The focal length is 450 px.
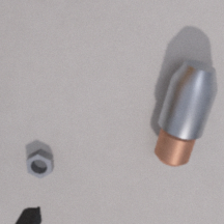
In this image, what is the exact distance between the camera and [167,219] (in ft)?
0.63

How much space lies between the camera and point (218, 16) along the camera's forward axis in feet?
0.51

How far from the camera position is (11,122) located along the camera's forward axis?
0.592 feet

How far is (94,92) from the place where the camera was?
17.2 centimetres

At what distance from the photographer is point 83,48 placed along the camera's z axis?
0.17 meters

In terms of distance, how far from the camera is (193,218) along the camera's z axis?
0.19 m
